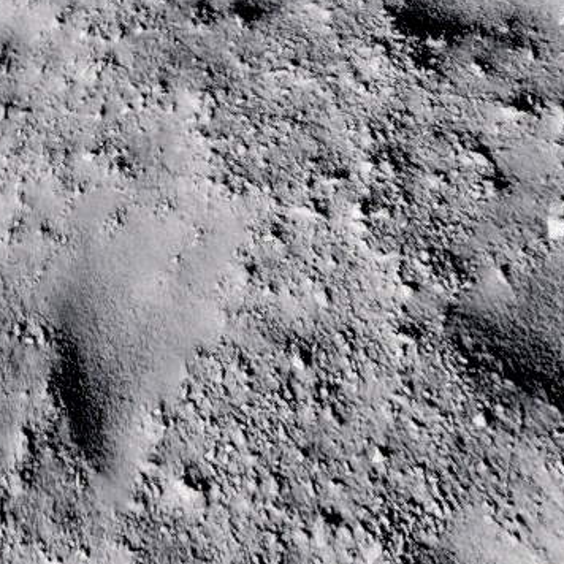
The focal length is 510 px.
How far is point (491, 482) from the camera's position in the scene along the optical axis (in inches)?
86.3

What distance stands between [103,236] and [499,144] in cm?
255

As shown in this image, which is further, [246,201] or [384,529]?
[246,201]

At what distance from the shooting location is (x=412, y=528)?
2.27 meters

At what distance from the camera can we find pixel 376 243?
276cm

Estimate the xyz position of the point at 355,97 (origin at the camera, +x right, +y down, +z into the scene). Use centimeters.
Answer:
(48, -117, 311)

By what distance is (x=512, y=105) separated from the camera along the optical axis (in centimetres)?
269

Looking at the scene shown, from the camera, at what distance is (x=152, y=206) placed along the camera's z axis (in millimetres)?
3446

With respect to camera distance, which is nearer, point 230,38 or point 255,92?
point 255,92

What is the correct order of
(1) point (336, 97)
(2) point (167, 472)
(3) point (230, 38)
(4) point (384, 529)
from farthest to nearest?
1. (3) point (230, 38)
2. (1) point (336, 97)
3. (2) point (167, 472)
4. (4) point (384, 529)

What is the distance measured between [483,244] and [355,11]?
6.29 ft

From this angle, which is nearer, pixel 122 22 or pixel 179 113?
pixel 179 113

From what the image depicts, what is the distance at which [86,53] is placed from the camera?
4.20m

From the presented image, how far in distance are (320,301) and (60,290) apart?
176 cm

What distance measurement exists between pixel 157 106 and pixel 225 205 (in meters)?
1.06

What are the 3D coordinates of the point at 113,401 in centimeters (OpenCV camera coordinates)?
(-92, 67, 309)

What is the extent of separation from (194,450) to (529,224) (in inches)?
83.4

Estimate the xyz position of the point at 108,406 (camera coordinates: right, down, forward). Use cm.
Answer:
(-95, 70, 310)

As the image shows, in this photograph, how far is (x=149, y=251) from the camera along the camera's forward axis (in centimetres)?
334

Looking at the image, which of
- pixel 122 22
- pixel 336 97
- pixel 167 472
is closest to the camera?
pixel 167 472

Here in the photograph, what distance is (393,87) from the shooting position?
3.03m

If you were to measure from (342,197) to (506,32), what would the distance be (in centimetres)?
143

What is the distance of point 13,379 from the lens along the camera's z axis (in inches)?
135
